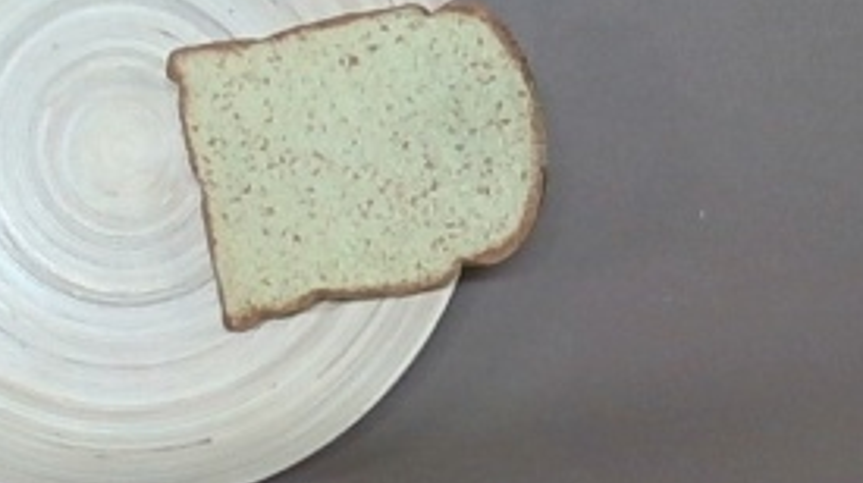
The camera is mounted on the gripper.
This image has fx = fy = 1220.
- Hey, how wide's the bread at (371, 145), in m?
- 0.142 m.
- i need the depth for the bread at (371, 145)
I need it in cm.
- 48.5 cm.
